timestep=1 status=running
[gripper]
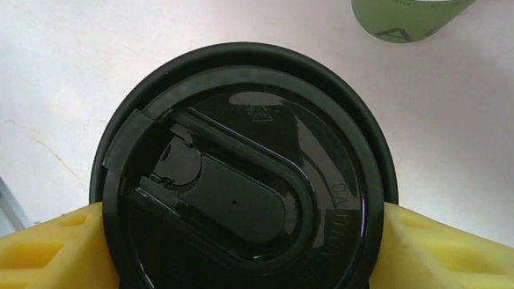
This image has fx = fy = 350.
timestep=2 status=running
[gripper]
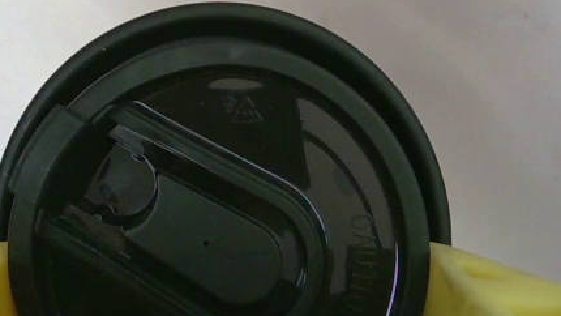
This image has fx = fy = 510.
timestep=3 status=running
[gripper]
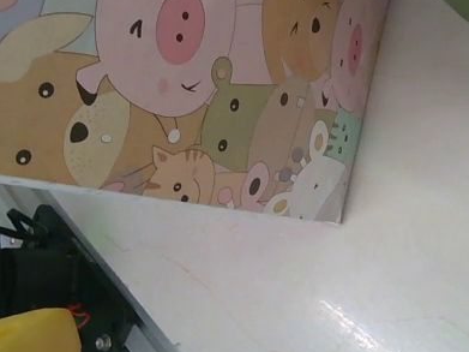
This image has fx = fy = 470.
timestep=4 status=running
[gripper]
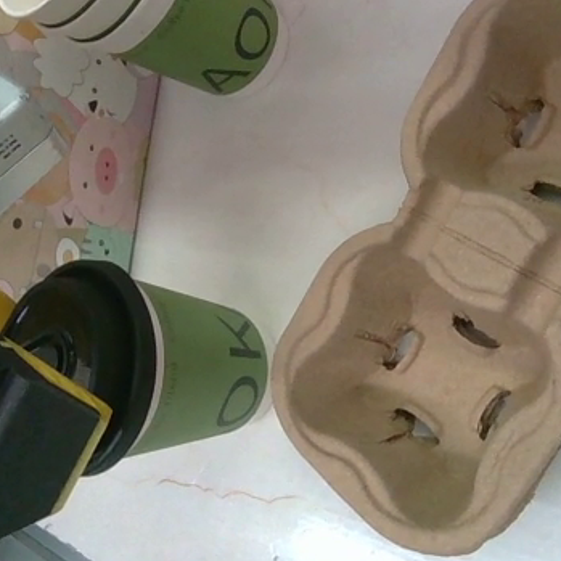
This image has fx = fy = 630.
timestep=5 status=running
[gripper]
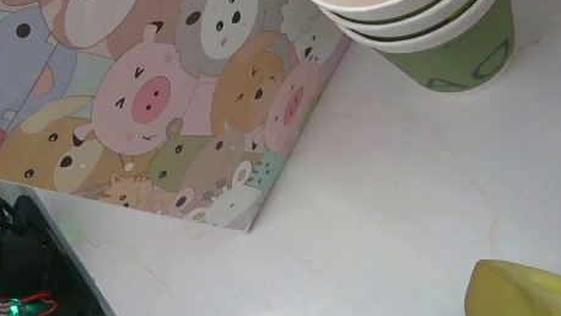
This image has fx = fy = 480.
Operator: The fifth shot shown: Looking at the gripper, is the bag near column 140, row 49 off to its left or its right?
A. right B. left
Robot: B.
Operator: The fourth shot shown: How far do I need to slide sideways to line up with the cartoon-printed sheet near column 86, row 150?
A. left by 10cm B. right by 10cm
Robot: A.
